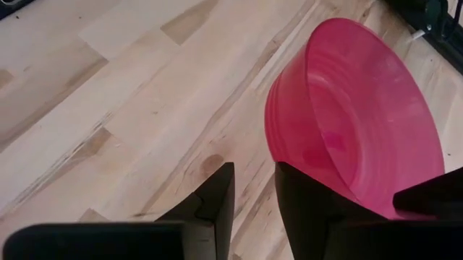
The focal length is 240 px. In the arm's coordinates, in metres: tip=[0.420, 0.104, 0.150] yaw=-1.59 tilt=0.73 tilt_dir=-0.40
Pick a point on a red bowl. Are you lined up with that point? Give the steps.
Red bowl: pixel (351, 131)
Going straight down, the gripper lands at: (198, 192)
Gap right in the picture ≈ 0.085 m
Gap up in the picture ≈ 0.038 m
Picture right, in the arm's axes = (cos(yaw), sin(yaw)) = (cos(-1.59), sin(-1.59)) = (-0.019, -1.000)
Picture up, in the arm's axes = (-sin(yaw), cos(yaw)) = (1.000, -0.019)
Move = gap right * picture right + gap up * picture up = 0.085 * (-0.019, -1.000) + 0.038 * (1.000, -0.019) = (0.036, -0.086) m
Target = tip + move = (0.420, 0.104) + (0.036, -0.086) = (0.456, 0.018) m
Length of the move = sqrt(0.036^2 + (-0.086)^2) = 0.093 m
Lined up (within 0.02 m)? 0.093 >= 0.02, so no
